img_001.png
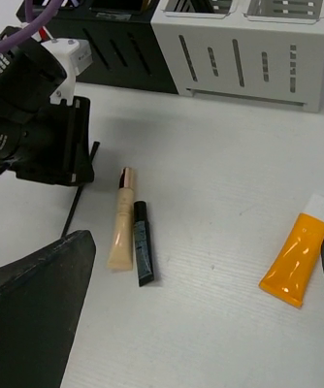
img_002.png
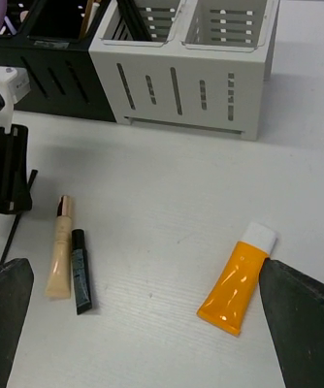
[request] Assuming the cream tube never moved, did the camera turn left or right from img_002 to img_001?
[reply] left
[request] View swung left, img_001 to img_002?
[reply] no
